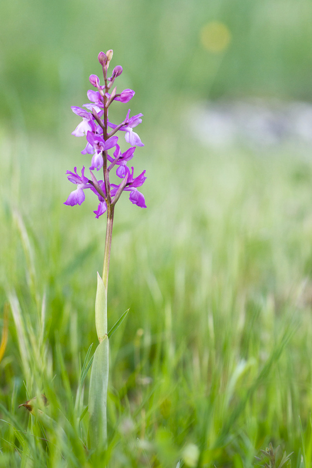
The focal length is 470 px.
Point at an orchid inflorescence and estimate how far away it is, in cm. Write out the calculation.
Position in the image: (106, 143)
Opposite edges: (104, 212), (106, 52)
Size in the image = √((106 − 104)² + (212 − 52)²) = 160 px
Physical size ≈ 8.7 cm
Depth = focal length × physical size / size in the image = 470 × 8.7 / 160 = 25.6 cm
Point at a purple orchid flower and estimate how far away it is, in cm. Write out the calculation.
Position in the image: (133, 188)
Opposite edges: (127, 167), (140, 207)
Size in the image = √((140 − 127)² + (207 − 167)²) = 42 px
Physical size ≈ 2.3 cm
Depth = focal length × physical size / size in the image = 470 × 2.3 / 42 = 25.7 cm
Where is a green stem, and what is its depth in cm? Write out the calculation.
Position in the image: (108, 245)
Opposite edges: (106, 289), (110, 204)
Size in the image = √((110 − 106)² + (289 − 204)²) = 85 px
Physical size ≈ 4.5 cm
Depth = focal length × physical size / size in the image = 470 × 4.5 / 85 = 24.9 cm
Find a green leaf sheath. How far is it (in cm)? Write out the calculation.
Position in the image: (98, 397)
Opposite edges: (96, 448), (106, 335)
Size in the image = √((106 − 96)² + (448 − 335)²) = 113 px
Physical size ≈ 5.9 cm
Depth = focal length × physical size / size in the image = 470 × 5.9 / 113 = 24.5 cm
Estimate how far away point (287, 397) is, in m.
0.334
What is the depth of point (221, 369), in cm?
32.8
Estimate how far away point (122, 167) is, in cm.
26.3
